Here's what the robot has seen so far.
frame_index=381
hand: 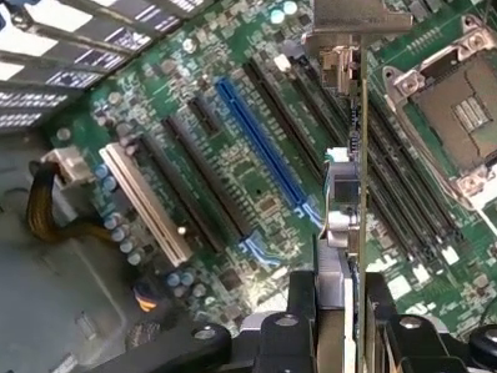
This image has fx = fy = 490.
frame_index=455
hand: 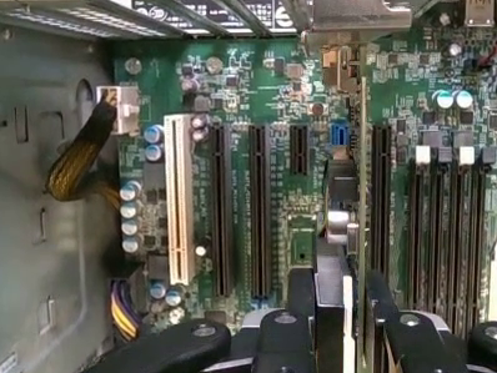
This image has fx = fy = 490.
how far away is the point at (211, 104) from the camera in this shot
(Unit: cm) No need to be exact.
25
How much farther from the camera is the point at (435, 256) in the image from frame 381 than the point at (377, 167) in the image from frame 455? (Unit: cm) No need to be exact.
5
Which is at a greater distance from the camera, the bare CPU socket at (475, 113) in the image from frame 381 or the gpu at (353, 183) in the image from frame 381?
bare CPU socket
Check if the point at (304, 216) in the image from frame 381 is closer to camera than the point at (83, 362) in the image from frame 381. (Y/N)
N
